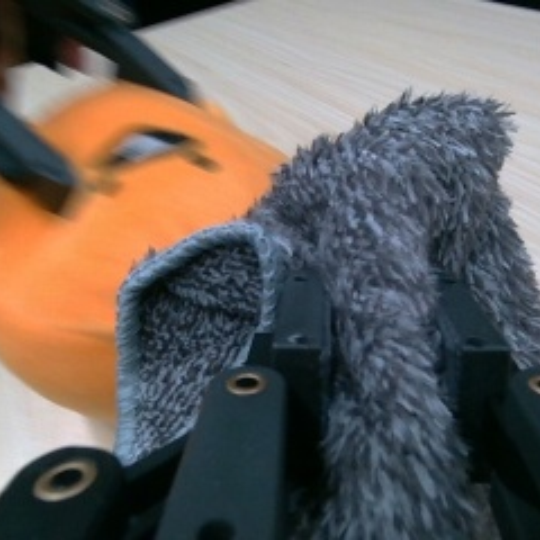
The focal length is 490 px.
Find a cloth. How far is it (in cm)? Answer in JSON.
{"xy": [408, 212], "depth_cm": 9.3}
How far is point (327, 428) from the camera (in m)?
0.073
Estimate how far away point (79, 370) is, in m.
0.129
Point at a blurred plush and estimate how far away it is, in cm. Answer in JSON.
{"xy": [37, 280], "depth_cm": 13.3}
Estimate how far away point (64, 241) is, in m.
0.134
